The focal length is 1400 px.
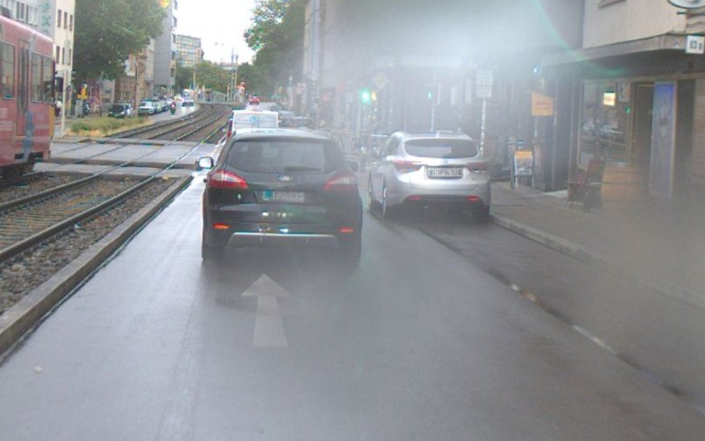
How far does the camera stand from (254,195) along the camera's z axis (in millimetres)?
14644

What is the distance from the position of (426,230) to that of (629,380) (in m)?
14.2

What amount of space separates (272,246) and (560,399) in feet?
22.0

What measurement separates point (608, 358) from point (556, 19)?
69.0 ft

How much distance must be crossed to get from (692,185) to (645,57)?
2.01m

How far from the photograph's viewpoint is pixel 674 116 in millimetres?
21531

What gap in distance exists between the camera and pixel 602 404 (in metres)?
8.22

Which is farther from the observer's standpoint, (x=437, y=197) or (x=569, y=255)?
(x=437, y=197)

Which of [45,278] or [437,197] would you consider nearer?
[45,278]

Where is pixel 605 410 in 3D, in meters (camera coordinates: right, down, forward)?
(1.44, 1.03, 8.13)

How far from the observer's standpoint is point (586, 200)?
1102 inches

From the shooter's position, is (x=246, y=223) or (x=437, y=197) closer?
(x=246, y=223)

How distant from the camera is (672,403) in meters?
8.55

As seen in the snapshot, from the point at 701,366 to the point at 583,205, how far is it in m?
19.0

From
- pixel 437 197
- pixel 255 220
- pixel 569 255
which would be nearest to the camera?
pixel 255 220

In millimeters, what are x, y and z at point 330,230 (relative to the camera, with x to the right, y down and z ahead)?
(-227, 95, 14693)

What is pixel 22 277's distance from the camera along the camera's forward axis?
14.1 m

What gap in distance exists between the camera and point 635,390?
8826 millimetres

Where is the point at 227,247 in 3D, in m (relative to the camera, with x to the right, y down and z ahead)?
(-1.32, 0.27, 14.68)

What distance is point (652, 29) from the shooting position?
78.1ft

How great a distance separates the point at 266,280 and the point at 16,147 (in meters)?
17.0

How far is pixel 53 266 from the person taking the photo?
1424 cm

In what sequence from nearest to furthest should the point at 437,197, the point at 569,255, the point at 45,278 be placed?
1. the point at 45,278
2. the point at 569,255
3. the point at 437,197
